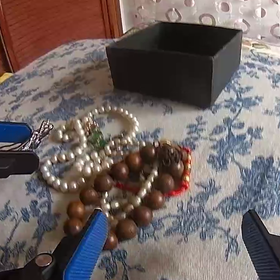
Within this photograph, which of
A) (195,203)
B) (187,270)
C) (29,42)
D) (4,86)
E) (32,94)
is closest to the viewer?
(187,270)

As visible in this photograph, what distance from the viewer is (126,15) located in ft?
7.29

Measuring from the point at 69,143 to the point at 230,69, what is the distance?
19.7 centimetres

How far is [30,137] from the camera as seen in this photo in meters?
0.19

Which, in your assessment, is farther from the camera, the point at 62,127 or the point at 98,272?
the point at 62,127

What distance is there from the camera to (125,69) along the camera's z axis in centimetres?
25.9

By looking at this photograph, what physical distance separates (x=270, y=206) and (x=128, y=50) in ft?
0.66

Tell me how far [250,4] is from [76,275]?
7.111 feet

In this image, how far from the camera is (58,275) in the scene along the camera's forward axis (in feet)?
0.23

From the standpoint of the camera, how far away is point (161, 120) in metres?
0.23

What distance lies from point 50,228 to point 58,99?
0.19 meters

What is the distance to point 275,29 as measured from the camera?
5.298ft

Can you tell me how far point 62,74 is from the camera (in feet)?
1.19

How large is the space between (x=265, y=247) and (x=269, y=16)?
7.008ft

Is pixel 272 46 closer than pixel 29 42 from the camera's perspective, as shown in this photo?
No

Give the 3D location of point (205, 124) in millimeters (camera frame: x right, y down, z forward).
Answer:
(61, -15, 213)

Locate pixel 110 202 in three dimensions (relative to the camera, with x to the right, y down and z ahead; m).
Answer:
(-0.022, 0.043, 0.160)

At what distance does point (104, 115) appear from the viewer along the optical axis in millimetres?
249

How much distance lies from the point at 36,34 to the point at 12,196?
3.268 ft

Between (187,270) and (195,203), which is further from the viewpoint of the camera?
(195,203)

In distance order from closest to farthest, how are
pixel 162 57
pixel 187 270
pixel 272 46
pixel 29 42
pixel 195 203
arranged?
pixel 187 270 → pixel 195 203 → pixel 162 57 → pixel 29 42 → pixel 272 46

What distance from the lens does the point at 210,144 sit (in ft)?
0.63

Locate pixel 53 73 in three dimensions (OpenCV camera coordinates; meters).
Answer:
(-0.152, -0.116, 0.376)
